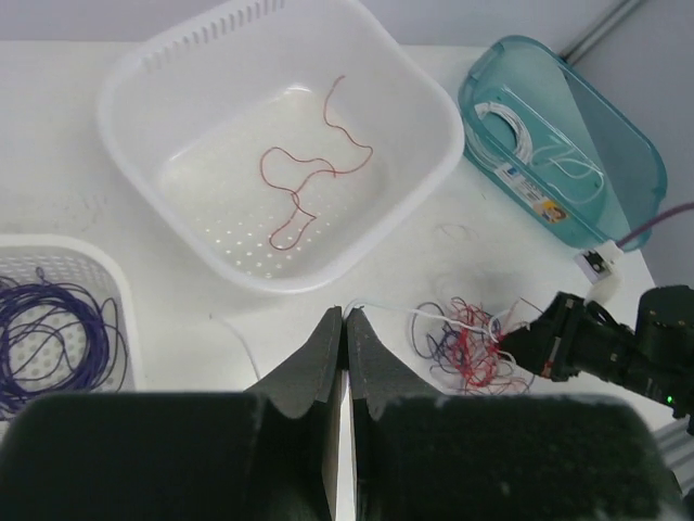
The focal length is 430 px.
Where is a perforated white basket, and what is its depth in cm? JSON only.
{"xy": [232, 84], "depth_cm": 51.8}
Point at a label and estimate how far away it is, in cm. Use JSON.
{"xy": [531, 194], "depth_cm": 63.7}
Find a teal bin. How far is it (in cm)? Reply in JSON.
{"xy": [555, 145], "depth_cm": 75.4}
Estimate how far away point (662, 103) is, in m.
0.740
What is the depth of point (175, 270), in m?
0.492
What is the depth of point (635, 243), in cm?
63.3
